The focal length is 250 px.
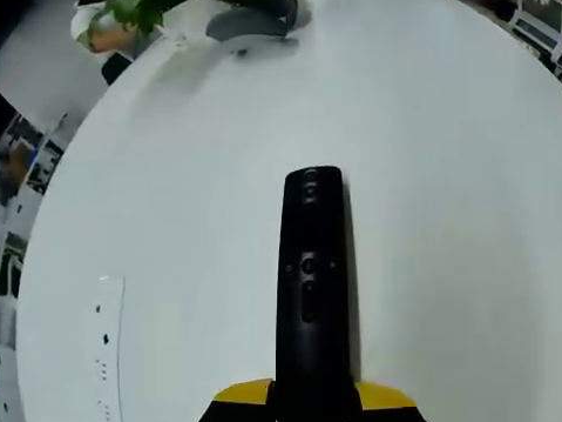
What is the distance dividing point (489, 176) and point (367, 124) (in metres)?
0.108

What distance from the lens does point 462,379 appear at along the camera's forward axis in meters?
0.088

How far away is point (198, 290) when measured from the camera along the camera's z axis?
0.166 meters

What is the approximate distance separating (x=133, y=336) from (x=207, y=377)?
86mm

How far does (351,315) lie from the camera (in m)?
0.128

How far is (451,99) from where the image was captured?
183 mm

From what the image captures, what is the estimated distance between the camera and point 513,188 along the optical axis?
0.420ft

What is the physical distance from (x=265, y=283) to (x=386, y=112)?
0.565 ft

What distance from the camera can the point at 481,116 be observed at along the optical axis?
16.5 cm

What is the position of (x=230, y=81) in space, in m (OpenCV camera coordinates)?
(-0.071, -0.173, 0.294)

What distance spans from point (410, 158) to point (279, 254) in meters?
0.118

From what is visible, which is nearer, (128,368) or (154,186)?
(128,368)

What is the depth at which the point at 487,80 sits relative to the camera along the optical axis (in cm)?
18.7

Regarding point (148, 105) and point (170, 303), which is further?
point (148, 105)

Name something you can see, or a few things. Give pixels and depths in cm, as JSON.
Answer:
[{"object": "white table", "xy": [493, 250], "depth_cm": 11.6}, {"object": "remote control", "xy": [313, 296], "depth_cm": 11.6}]

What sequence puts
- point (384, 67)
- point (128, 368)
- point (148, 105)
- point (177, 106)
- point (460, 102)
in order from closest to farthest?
point (128, 368)
point (460, 102)
point (384, 67)
point (177, 106)
point (148, 105)

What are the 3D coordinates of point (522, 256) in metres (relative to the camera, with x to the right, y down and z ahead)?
(0.161, 0.022, 0.105)

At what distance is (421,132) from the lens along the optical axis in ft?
0.568
